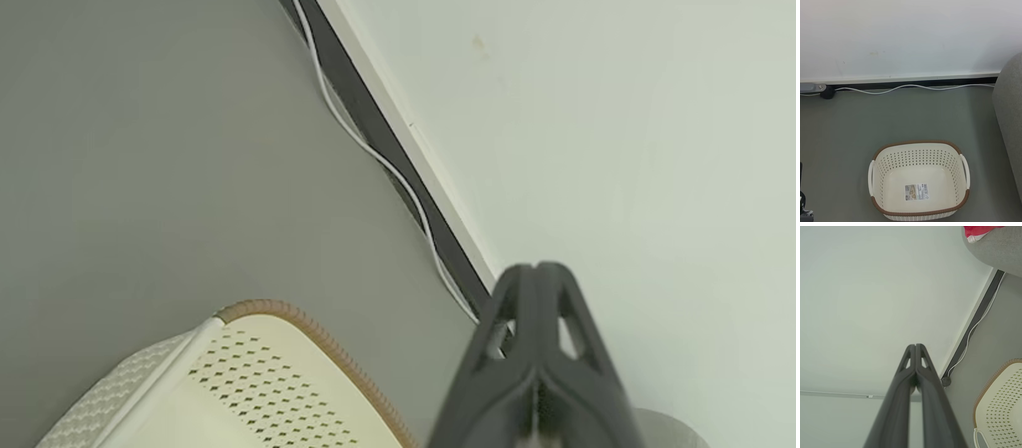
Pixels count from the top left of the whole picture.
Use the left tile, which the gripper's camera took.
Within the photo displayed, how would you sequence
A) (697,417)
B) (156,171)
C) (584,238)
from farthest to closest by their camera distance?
(697,417), (584,238), (156,171)

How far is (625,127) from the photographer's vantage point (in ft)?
1.98

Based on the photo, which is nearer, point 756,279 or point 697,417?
point 756,279

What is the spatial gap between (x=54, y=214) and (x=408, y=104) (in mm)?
360

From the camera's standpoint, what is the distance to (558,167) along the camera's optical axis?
2.164ft

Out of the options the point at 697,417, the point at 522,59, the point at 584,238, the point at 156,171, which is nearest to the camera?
the point at 156,171

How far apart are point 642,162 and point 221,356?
449 millimetres

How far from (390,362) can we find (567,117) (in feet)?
1.09

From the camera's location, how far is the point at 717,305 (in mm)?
688

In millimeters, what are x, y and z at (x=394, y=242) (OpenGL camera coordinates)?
(-2, -23, -738)

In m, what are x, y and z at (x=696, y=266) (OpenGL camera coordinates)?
(0.352, -0.049, -0.667)

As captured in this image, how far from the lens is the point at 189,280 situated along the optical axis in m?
0.52

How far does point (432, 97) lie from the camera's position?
2.198 ft

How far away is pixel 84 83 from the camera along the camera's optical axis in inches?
19.24

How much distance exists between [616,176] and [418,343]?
1.003 feet

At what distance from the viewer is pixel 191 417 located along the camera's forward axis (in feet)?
1.60

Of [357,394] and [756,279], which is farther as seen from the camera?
[756,279]

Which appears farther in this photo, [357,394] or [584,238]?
[584,238]

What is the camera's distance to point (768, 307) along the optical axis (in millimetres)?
661

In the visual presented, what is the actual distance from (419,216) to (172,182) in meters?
0.31

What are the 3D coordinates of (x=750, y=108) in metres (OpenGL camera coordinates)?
(0.340, 0.114, -0.539)

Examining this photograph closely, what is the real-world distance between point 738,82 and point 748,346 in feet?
1.20

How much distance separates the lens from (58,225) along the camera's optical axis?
0.45m
